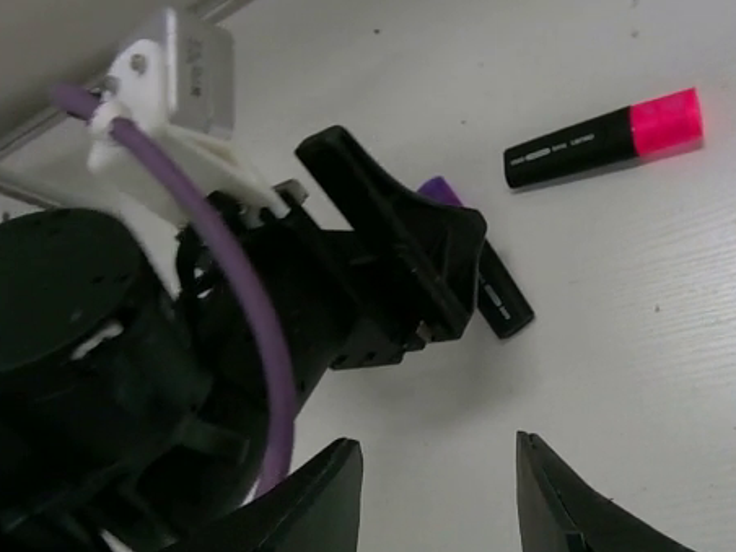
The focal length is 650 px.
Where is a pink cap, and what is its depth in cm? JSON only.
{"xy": [670, 121], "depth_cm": 31.4}
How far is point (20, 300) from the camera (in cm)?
15.5
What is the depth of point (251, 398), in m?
0.22
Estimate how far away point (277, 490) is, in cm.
10.7
